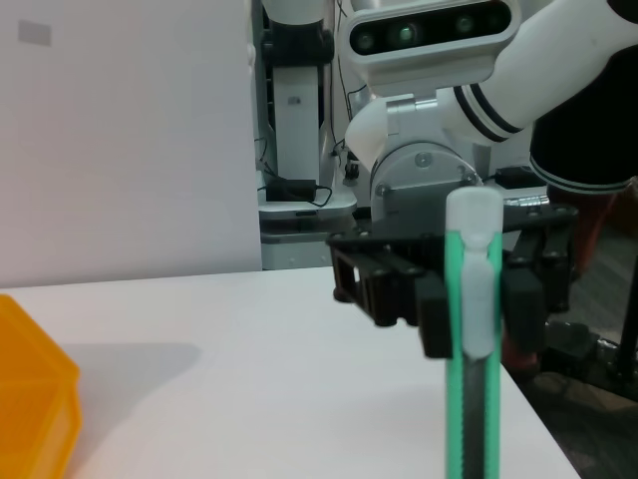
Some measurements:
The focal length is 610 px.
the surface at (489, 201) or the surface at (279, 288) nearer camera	surface at (489, 201)
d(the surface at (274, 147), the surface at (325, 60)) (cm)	42.0
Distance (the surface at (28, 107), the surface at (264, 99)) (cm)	186.3
